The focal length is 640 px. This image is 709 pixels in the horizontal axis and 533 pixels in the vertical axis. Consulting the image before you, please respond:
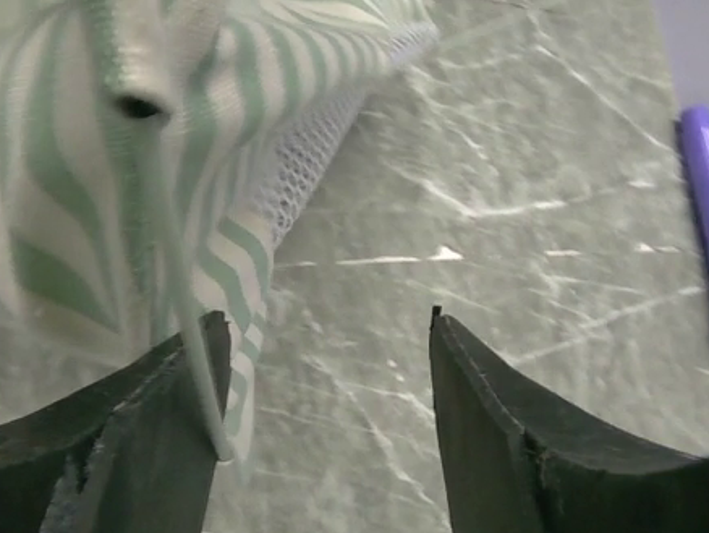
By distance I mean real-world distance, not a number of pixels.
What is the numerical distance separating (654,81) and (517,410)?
1.980 ft

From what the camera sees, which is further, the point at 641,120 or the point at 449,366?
the point at 641,120

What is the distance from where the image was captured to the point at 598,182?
535 mm

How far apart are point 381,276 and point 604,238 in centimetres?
21.0

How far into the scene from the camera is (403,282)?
17.20 inches

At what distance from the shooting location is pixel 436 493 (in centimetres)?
40.9

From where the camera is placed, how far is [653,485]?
4.3 cm

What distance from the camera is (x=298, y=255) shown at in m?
0.41

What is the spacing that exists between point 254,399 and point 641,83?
18.27 inches

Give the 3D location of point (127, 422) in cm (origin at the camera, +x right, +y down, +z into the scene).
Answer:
(-3.1, 2.1, 8.7)

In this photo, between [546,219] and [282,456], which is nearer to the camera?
[282,456]

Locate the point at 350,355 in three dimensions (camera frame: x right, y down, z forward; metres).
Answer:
(-0.003, 0.057, 0.409)

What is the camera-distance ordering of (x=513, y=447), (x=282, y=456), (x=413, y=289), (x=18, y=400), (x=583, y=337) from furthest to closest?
(x=583, y=337)
(x=413, y=289)
(x=282, y=456)
(x=18, y=400)
(x=513, y=447)

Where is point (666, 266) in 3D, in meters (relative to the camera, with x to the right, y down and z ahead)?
(0.266, 0.000, 0.543)

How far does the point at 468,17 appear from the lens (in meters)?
0.52

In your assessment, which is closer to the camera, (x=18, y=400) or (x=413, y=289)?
(x=18, y=400)

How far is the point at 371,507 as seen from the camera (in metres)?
0.39

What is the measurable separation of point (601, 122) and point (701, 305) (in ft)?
0.59

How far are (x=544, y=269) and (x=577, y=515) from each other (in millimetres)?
452

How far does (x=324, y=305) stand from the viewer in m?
0.41

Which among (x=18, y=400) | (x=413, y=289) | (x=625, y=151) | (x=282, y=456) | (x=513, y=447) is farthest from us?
(x=625, y=151)

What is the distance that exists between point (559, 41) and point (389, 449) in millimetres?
385

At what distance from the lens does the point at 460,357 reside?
0.384 ft
